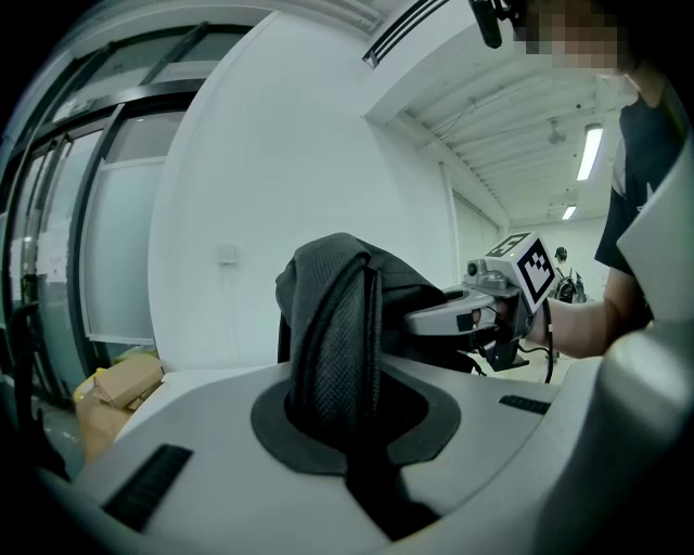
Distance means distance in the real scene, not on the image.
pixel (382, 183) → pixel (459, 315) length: 120.9 centimetres.
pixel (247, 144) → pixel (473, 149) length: 245.5 centimetres.
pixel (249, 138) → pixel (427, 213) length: 149.7 centimetres.
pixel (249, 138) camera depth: 64.5 centimetres.
